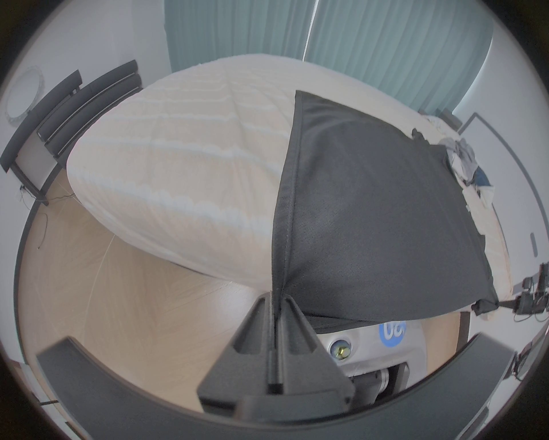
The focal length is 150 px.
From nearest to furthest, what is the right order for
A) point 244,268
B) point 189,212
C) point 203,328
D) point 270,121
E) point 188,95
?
point 189,212
point 244,268
point 270,121
point 188,95
point 203,328

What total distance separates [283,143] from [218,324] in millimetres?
534

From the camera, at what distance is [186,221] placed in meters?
0.135

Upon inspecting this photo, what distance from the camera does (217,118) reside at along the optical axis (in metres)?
0.195

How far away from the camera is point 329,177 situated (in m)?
0.165

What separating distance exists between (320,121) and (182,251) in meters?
0.293

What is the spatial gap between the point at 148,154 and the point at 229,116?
131mm

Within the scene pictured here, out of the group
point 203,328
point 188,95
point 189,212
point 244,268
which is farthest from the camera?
point 203,328

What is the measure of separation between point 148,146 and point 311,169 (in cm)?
22.4

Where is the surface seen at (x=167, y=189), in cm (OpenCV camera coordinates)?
(-11.3, -3.3, 13.7)

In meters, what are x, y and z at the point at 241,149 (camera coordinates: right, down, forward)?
(-0.040, -0.087, 0.170)

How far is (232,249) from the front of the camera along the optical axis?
140mm

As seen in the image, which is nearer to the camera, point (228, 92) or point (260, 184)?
point (260, 184)

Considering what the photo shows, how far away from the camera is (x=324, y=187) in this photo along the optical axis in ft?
0.521

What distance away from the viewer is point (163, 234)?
0.486ft

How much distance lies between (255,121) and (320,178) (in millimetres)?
140

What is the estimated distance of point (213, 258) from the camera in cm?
15.7

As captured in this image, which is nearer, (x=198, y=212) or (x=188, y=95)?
(x=198, y=212)

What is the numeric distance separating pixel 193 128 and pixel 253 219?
171 millimetres

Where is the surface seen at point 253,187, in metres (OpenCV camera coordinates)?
(-0.021, -0.034, 0.149)

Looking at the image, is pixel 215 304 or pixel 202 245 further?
pixel 215 304

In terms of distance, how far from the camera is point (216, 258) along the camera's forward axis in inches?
6.10

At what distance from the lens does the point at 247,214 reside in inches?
5.40
